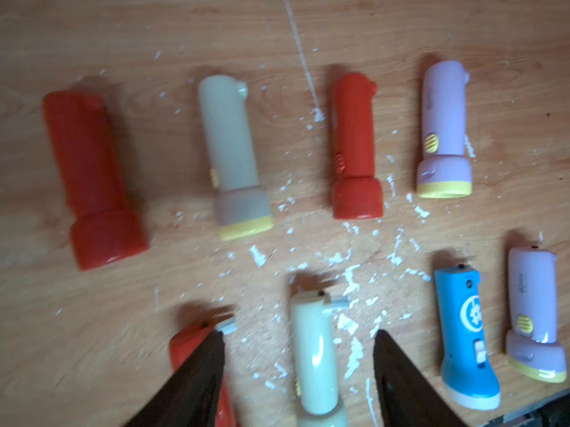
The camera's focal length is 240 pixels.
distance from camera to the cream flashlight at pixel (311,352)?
8.1 inches.

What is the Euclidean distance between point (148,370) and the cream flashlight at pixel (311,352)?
5.7 inches.

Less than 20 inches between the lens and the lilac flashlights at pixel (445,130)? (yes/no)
Yes.

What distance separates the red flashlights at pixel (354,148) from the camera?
8.0 inches.

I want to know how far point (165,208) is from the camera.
8.5 inches.

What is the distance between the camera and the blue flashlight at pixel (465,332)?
8.8 inches.

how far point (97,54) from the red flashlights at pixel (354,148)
9.0 inches.

